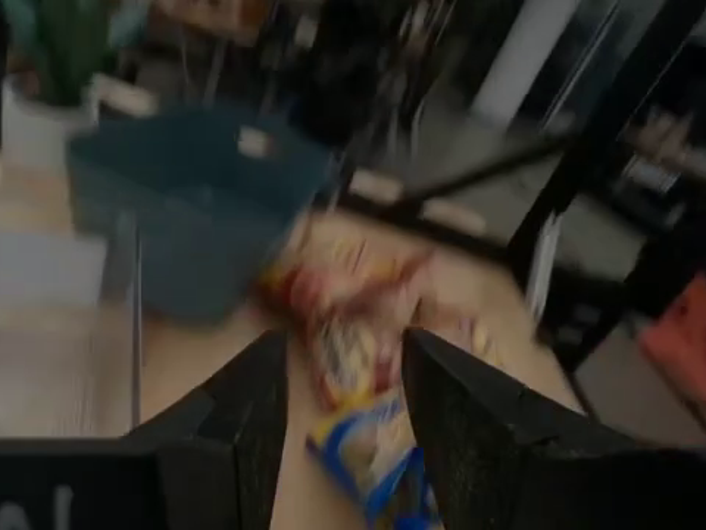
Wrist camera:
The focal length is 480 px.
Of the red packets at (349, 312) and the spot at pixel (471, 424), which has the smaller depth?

the spot at pixel (471, 424)

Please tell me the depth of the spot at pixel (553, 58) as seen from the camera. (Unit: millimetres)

4365mm

